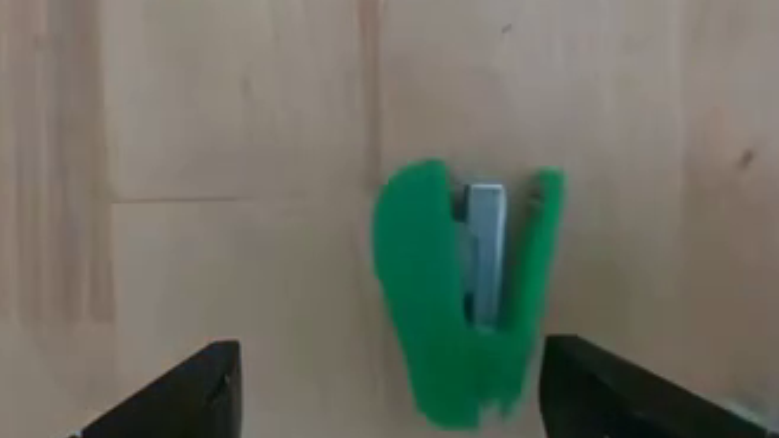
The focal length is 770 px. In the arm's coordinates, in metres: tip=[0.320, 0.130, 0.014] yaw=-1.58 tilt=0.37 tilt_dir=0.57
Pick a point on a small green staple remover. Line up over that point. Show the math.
Small green staple remover: at (467, 287)
Going straight down, the gripper lands at: (392, 353)
Gap right in the image ≈ 0.011 m
Gap up in the image ≈ 0.010 m
Image right, in the arm's axes = (cos(yaw), sin(yaw)) = (cos(-1.58), sin(-1.58)) = (-0.009, -1.000)
Image up, in the arm's axes = (-sin(yaw), cos(yaw)) = (1.000, -0.009)
Move = gap right · image right + gap up · image up = 0.011 · (-0.009, -1.000) + 0.010 · (1.000, -0.009) = (0.010, -0.011) m
Target = tip + move = (0.320, 0.130) + (0.010, -0.011) = (0.330, 0.119) m
Distance to move = √(0.010² + (-0.011)²) = 0.015 m
Lined up already (within 0.02 m)? 0.015 < 0.02, so yes
